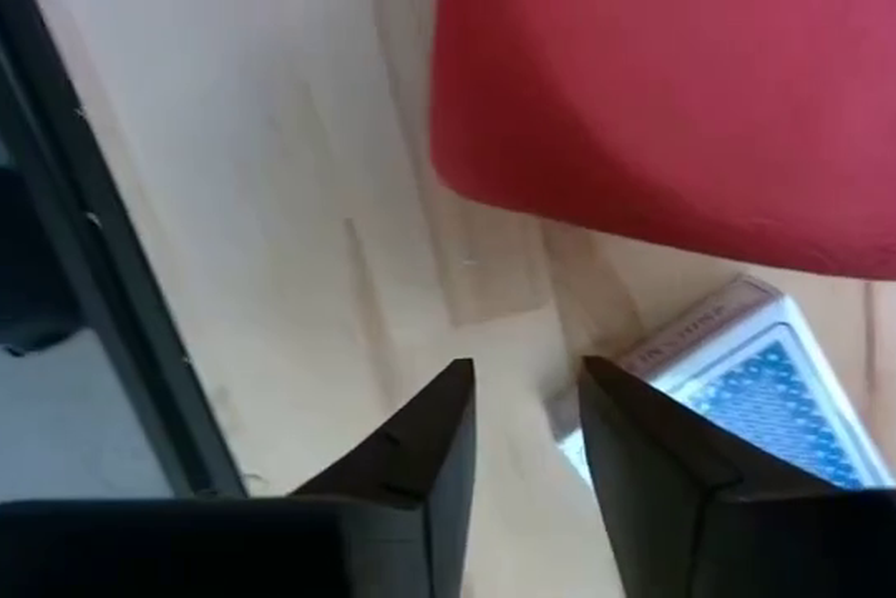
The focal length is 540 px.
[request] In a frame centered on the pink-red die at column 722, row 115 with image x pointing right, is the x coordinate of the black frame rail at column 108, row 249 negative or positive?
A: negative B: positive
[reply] A
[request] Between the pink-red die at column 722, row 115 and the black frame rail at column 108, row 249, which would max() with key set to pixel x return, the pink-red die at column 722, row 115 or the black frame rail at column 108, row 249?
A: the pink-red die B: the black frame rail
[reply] A
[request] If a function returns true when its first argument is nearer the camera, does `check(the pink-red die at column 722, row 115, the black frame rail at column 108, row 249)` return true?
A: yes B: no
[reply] A
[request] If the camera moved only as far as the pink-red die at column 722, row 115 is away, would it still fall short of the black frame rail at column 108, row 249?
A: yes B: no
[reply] A
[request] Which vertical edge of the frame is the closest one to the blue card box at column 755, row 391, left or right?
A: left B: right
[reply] B
